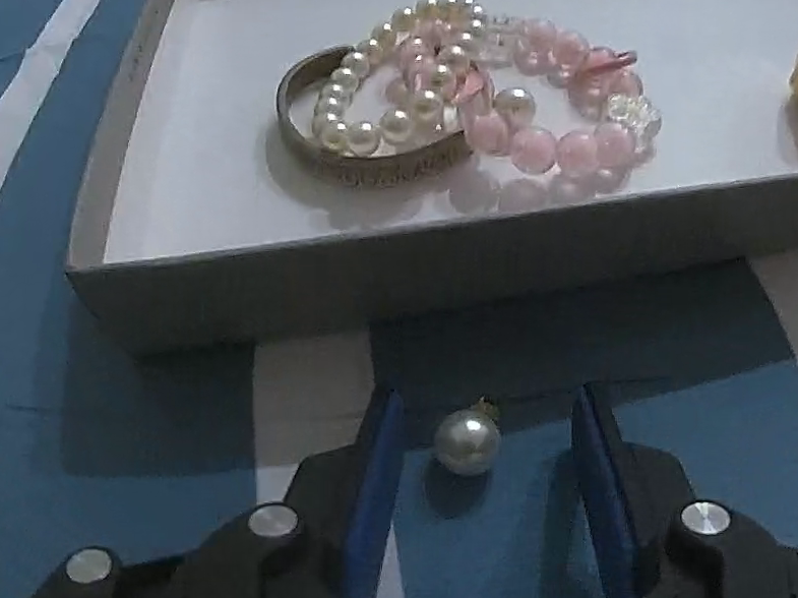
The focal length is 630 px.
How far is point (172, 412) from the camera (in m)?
0.12
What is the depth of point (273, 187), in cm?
16.9
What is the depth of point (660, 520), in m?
0.08
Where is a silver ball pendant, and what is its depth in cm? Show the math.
Pixel: (467, 438)
Edge pixels: (433, 448), (500, 433)
Apparent size = √((500 - 433)² + (448 - 433)²) = 69 px
Physical size ≈ 1.4 cm
Depth = focal length × physical size / apparent size = 630 × 1.4 / 69 = 12.8 cm
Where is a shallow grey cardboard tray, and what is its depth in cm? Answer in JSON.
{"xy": [330, 282], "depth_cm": 12.5}
